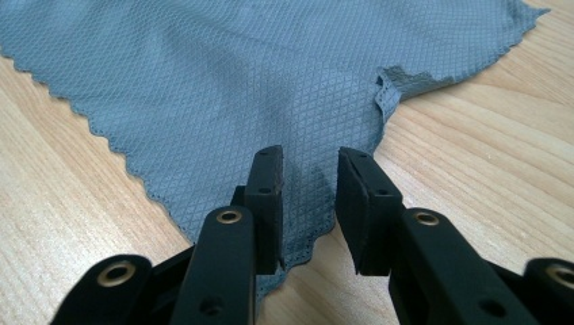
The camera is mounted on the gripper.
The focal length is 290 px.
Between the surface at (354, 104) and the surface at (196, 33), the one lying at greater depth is the surface at (196, 33).
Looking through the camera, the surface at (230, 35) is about 145 mm away.
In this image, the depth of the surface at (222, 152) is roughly 107 mm.
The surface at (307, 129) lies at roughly 114 mm from the camera.
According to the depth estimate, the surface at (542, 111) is 138 mm from the camera.
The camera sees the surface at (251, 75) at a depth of 133 mm.
